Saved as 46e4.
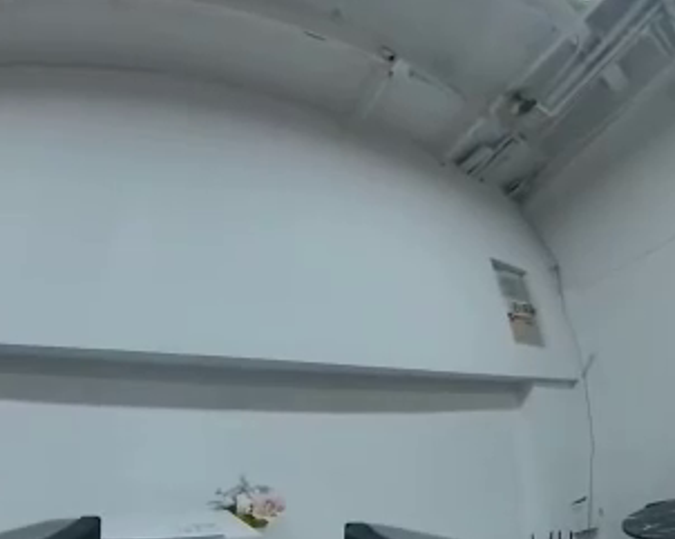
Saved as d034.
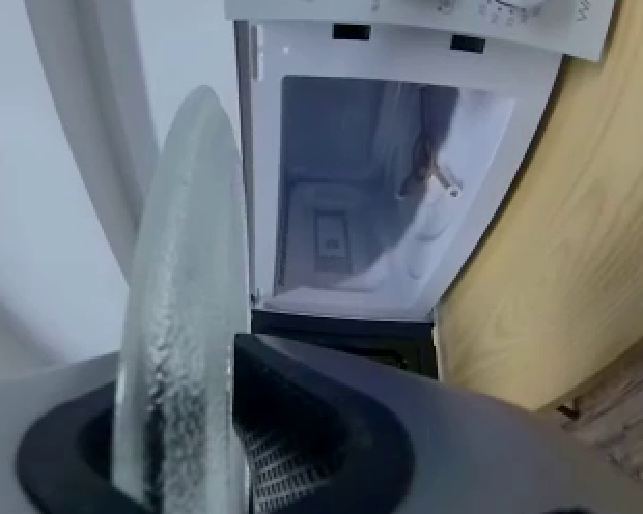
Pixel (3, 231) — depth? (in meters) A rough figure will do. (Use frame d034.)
0.8 metres
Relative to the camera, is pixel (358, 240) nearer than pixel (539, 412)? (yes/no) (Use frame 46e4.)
yes
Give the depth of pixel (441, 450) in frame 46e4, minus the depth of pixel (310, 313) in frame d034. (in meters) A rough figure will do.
1.1 metres
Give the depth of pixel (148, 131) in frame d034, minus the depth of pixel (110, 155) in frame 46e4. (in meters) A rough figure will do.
-0.5 metres
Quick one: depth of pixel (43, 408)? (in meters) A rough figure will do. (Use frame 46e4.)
0.7 metres
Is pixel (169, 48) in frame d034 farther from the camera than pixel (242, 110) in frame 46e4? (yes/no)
no
